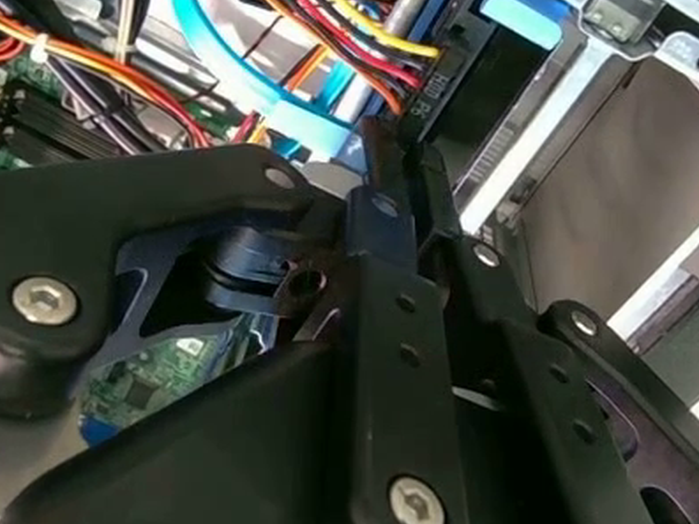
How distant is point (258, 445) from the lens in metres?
0.074

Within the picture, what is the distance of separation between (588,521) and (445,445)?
0.053 feet

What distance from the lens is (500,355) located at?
0.102 metres

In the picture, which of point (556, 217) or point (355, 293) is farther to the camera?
point (556, 217)

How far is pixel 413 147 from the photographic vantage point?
15.8cm

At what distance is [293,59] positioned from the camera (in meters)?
0.311

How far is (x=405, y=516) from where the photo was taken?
6.6 cm

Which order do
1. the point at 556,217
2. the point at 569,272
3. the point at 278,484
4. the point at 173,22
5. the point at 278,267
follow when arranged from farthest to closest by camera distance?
1. the point at 173,22
2. the point at 556,217
3. the point at 569,272
4. the point at 278,267
5. the point at 278,484

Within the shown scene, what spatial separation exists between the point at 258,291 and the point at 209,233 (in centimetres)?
1.8

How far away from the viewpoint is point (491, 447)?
9.0 cm

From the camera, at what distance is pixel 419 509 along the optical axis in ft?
0.220

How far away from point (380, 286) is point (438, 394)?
0.064ft

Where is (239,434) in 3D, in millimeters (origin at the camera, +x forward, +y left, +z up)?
(74, 11, -18)

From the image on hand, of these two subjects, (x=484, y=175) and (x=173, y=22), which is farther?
(x=173, y=22)

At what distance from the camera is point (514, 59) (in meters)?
0.147

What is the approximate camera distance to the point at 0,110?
12.19 inches

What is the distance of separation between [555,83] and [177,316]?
9.4 cm

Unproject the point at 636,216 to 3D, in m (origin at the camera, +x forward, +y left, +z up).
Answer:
(0.223, -0.092, 0.015)

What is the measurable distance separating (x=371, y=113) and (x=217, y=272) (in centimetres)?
6.9

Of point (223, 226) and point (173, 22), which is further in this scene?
point (173, 22)

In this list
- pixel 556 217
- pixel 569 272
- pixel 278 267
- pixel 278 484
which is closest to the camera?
pixel 278 484

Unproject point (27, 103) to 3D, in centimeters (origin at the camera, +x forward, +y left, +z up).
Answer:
(31.5, 14.9, 7.3)

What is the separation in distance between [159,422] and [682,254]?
122 millimetres
